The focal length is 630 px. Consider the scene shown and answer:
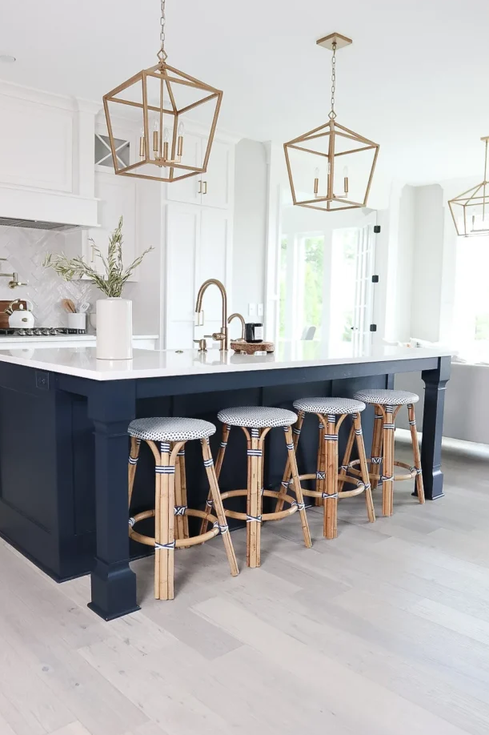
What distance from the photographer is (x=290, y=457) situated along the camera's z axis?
9.36 ft

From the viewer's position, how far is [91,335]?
16.7 ft

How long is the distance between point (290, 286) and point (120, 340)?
6.61 meters

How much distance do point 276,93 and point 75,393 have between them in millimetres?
3242

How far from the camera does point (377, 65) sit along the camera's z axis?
13.5 ft

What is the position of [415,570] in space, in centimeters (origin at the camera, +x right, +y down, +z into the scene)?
(73, 86, 267)

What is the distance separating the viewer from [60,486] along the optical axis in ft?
7.99

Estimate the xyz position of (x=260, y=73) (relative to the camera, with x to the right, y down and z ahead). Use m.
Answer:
(0.11, -1.97, 4.27)

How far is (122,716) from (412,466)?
263 cm

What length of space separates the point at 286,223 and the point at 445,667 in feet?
24.0

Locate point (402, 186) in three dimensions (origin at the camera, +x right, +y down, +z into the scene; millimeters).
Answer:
(1876, -2147, 7571)

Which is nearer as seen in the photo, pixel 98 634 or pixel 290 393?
pixel 98 634

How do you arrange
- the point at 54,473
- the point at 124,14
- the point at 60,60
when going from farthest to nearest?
1. the point at 60,60
2. the point at 124,14
3. the point at 54,473

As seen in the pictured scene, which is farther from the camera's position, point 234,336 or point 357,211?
point 357,211

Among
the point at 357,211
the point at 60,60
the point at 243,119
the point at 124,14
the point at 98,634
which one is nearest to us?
the point at 98,634

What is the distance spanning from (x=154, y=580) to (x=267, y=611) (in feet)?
1.47

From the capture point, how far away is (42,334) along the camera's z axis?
4.77 metres

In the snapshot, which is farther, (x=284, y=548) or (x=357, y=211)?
(x=357, y=211)

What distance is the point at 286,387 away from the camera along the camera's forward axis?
10.9ft

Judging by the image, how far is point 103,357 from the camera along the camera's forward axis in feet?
8.12

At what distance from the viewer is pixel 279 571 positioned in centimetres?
261

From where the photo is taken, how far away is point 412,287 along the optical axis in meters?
7.96

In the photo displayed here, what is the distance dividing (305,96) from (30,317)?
2.65 m
